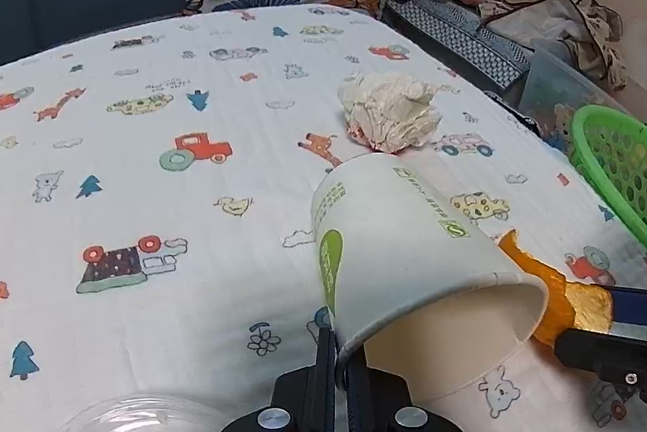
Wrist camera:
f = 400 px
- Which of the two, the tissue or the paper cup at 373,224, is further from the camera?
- the tissue
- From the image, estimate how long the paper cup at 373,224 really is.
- about 9.5 centimeters
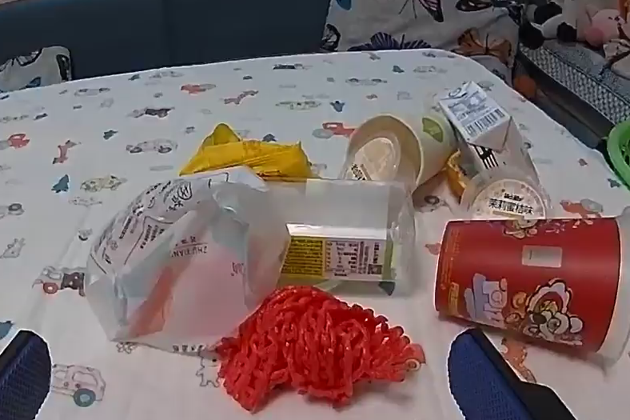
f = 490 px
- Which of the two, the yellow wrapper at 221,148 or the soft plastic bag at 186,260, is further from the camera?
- the yellow wrapper
